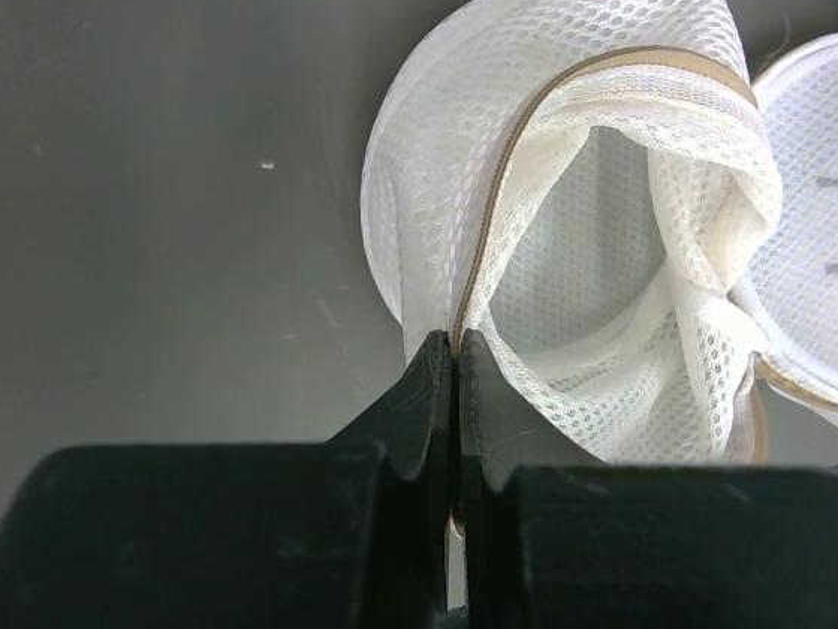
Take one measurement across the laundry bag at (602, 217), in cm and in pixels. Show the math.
Actual size ≈ 13.9 cm
Opposite edges: (360, 204), (774, 227)
Size in pixels = √((774 − 360)² + (227 − 204)²) = 415 px
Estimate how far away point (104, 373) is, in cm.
20.3
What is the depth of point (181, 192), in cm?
19.6
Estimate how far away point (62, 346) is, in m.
0.196
